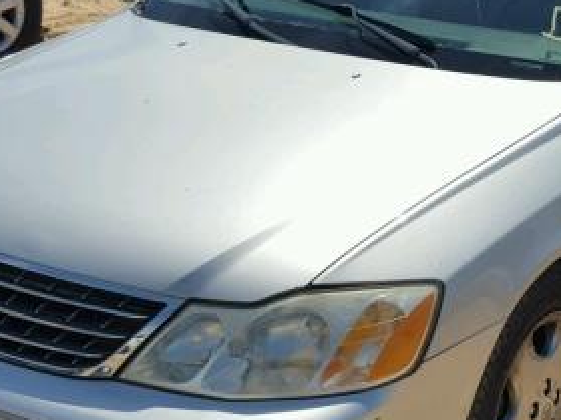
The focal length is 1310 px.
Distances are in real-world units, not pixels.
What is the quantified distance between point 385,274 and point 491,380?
1.33ft

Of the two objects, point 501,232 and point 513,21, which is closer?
point 501,232

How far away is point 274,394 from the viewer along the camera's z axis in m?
2.66

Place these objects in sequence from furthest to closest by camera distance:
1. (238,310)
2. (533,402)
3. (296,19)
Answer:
1. (296,19)
2. (533,402)
3. (238,310)

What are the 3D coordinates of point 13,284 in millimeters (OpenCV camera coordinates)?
(-568, 157, 2841)

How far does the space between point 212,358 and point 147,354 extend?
0.13 m

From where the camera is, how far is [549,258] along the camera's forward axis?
303cm

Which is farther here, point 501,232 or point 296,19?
point 296,19

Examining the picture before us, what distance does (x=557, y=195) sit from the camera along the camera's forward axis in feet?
10.2

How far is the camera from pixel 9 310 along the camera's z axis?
2.83 metres

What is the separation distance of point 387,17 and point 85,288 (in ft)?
4.60

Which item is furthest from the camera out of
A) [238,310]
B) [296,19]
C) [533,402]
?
[296,19]

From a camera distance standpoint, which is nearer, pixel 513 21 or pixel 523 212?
pixel 523 212

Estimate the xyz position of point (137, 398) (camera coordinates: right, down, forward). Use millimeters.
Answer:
(-284, 378, 2667)

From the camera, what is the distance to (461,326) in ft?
9.19

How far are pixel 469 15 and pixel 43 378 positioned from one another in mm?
1645

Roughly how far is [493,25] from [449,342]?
1.20m

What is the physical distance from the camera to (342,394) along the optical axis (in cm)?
267

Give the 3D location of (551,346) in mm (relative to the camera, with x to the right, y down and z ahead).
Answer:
(669, 337, 3213)

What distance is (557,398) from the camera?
10.9ft

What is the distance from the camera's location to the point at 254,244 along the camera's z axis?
2.78m

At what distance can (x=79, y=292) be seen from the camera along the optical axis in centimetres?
278

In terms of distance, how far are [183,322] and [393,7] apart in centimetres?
145
